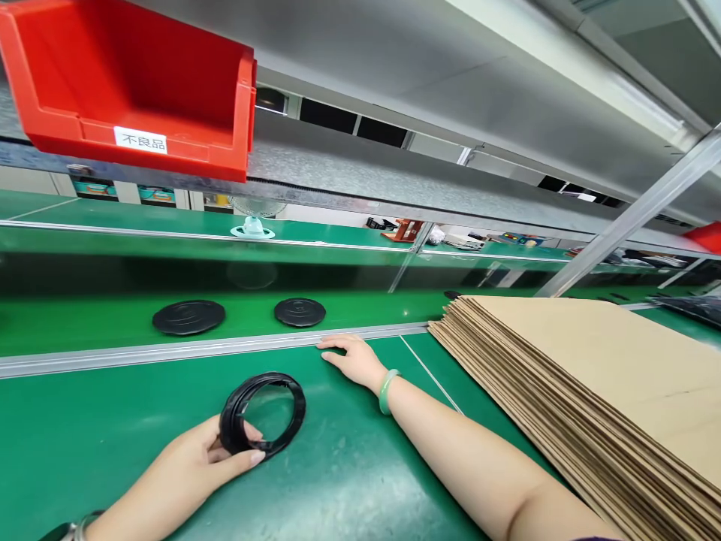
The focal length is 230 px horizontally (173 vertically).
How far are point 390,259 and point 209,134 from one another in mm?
1286

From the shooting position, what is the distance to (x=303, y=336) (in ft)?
1.656

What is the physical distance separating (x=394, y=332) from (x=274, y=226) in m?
2.576

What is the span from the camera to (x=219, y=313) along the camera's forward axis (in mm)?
472

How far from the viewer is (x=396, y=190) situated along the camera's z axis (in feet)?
1.397

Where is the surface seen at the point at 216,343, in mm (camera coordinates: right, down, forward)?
(-269, 180, 421)

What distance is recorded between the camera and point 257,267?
1032 mm

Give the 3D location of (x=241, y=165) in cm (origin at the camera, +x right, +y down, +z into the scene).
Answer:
(-11.9, -13.9, 22.8)

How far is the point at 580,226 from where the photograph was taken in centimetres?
70.5

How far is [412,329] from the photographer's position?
0.620 meters

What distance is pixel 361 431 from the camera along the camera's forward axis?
1.099 feet

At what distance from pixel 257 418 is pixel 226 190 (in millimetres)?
404

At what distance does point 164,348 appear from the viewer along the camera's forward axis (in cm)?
37.8

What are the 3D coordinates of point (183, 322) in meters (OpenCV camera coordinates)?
(-0.342, 0.132, 0.432)

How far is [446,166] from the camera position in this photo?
0.607 m
